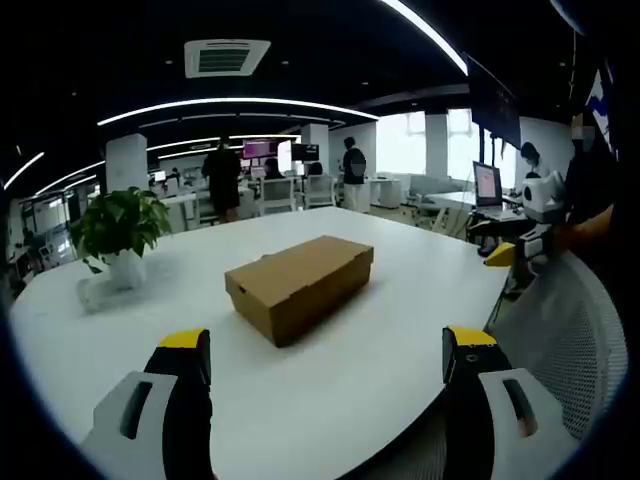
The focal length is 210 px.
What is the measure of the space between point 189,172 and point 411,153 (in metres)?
6.473

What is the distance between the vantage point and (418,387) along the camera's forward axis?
222 millimetres

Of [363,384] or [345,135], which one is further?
[345,135]

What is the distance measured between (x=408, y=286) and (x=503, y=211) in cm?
85.1

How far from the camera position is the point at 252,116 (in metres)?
5.005

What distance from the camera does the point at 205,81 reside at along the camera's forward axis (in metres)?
2.330

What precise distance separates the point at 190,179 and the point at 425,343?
22.718 ft

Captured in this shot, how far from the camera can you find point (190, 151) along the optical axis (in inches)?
204.52

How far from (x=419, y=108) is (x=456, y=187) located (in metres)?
2.286

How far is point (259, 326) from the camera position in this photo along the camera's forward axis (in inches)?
13.06

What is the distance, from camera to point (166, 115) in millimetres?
3195

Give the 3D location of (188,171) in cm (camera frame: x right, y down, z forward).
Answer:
(-431.5, -206.9, 530.9)

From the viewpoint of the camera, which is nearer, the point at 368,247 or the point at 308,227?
the point at 368,247

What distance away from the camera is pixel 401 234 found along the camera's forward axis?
85.9cm

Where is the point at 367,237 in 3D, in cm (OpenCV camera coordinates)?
(15.8, -0.3, 82.7)

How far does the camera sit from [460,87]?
2693 millimetres

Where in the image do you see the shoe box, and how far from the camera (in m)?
(300, 284), 0.339 m

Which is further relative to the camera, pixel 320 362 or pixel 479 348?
pixel 320 362
